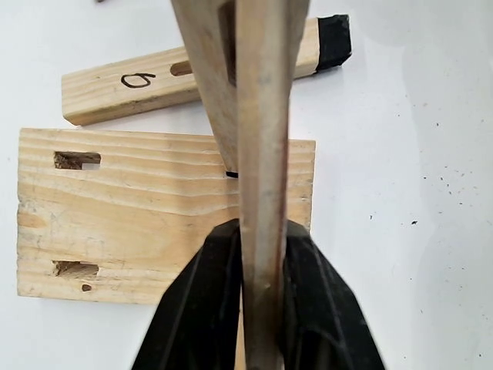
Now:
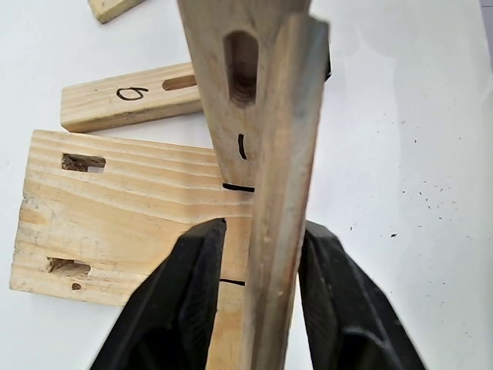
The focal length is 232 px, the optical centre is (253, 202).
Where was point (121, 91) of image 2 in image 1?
[126, 78]
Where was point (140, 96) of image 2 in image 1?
[147, 83]
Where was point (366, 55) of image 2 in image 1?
[385, 31]
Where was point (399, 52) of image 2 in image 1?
[419, 27]
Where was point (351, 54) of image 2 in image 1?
[370, 30]
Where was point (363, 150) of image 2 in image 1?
[383, 135]
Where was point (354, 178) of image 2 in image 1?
[374, 165]
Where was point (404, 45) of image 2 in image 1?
[424, 21]
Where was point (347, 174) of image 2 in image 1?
[367, 161]
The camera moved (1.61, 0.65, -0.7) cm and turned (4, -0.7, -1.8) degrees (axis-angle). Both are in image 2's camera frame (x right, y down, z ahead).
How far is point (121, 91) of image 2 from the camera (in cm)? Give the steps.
Match in image 1: (126, 78)
Lens distortion: small
With the camera's turn undone = (126, 78) rotated by (-4, 0.7, 1.8) degrees = (137, 95)
Shift in x = 137 - 121 = 16 px
Pixels from centre = 137 - 253 = -116 px
Depth = (focal length · move right - pixels from centre · move ahead) / shift = (232 · 1.61 - (-116) · (-0.7)) / 16 = (373.52 - 81.2) / 16 = 292.32 / 16 = 18.3 cm
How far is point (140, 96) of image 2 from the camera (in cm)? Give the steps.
Match in image 1: (147, 83)
Lens distortion: small
With the camera's turn undone = (147, 83) rotated by (-4, 0.7, 1.8) degrees = (157, 100)
Shift in x = 157 - 140 = 17 px
Pixels from centre = 157 - 253 = -96 px
Depth = (focal length · move right - pixels from centre · move ahead) / shift = (232 · 1.61 - (-96) · (-0.7)) / 17 = (373.52 - 67.2) / 17 = 306.32 / 17 = 18.0 cm
